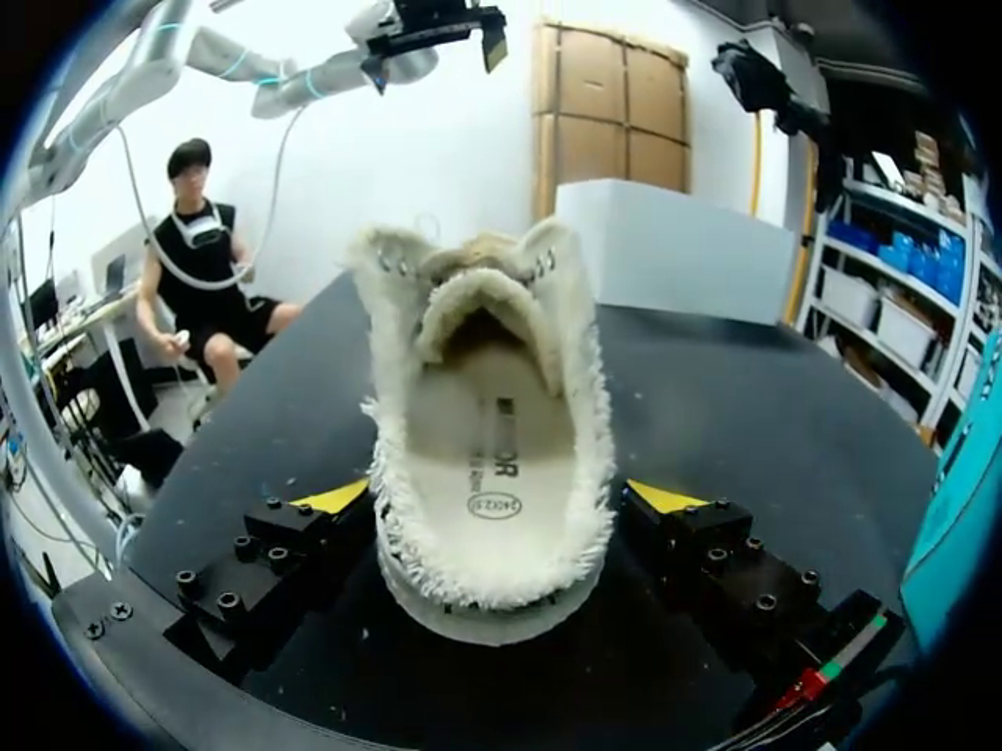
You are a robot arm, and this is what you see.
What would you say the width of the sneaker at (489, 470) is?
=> 2.6 inches
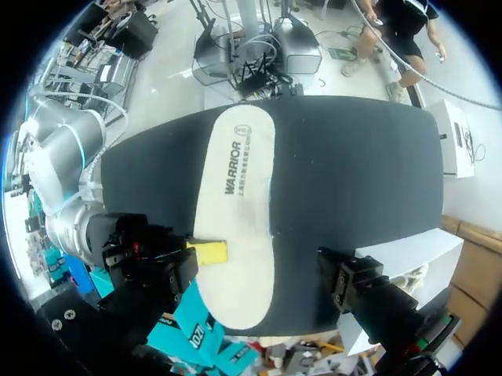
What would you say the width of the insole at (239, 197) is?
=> 2.8 inches
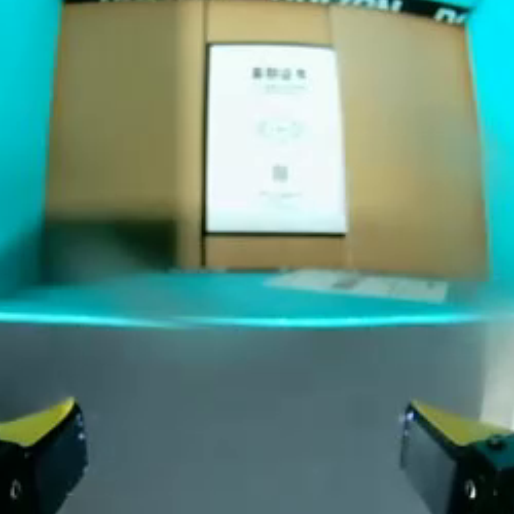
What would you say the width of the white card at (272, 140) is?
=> 4.4 inches
